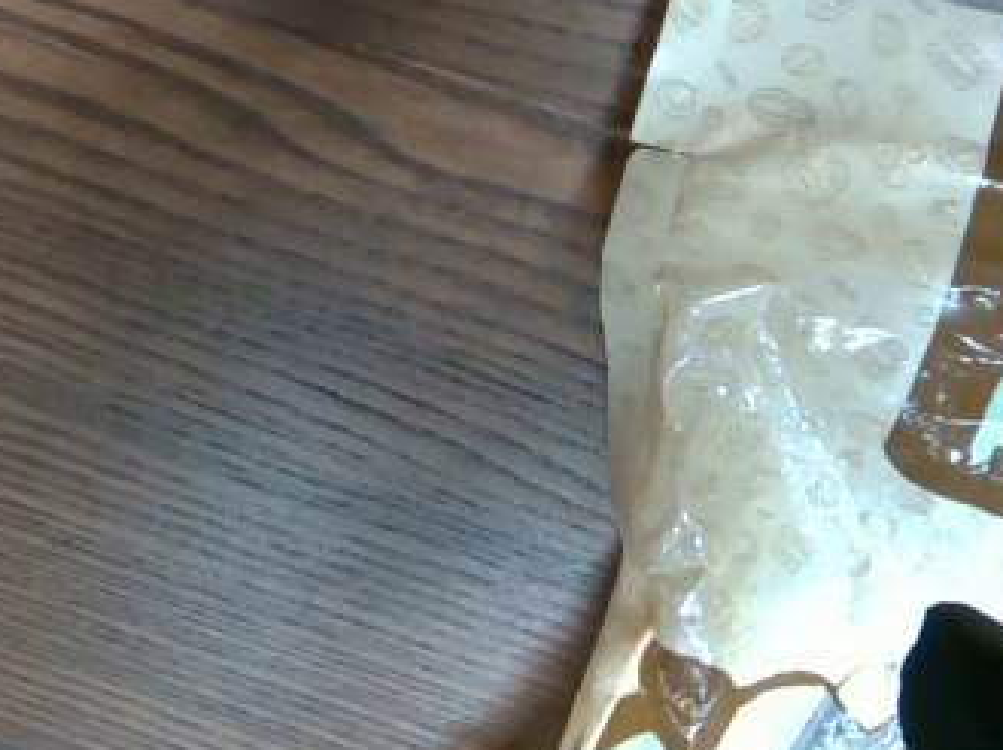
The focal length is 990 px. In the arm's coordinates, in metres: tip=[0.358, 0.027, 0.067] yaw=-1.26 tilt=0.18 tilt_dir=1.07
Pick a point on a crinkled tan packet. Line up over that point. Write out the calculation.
Crinkled tan packet: pixel (1001, 347)
Going straight down, the gripper lands at: (472, 362)
Offset right in the image ≈ 0.082 m
Offset up in the image ≈ 0.007 m
Image right, in the arm's axes = (cos(yaw), sin(yaw)) = (cos(-1.26), sin(-1.26)) = (0.306, -0.952)
Image up, in the arm's axes = (-sin(yaw), cos(yaw)) = (0.952, 0.306)
Move = offset right × image right + offset up × image up = 0.082 × (0.306, -0.952) + 0.007 × (0.952, 0.306) = (0.032, -0.076) m
Target = tip + move = (0.358, 0.027) + (0.032, -0.076) = (0.390, -0.049) m
Length of the move = √(0.032² + (-0.076)²) = 0.082 m
Lined up already (within 0.02 m)? 0.082 ≥ 0.02, so no
